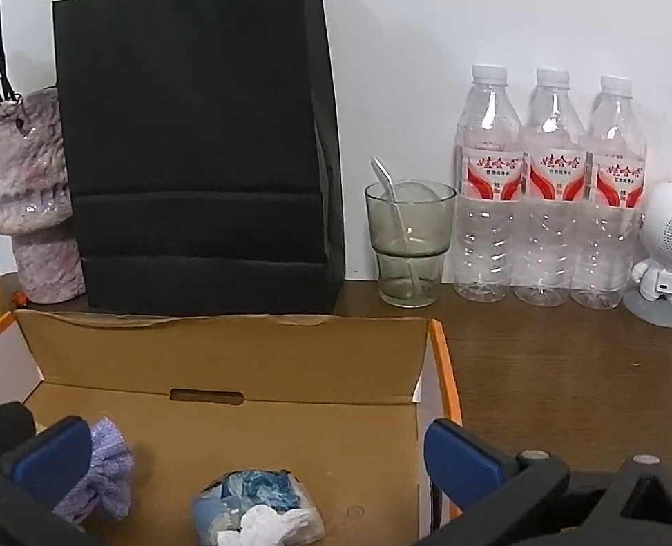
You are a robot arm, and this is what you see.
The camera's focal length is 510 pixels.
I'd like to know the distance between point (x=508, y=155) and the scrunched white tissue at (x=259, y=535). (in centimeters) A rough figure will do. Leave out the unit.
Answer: 37
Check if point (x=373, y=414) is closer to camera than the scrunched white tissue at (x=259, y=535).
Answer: No.
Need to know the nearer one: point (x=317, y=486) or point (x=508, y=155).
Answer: point (x=317, y=486)
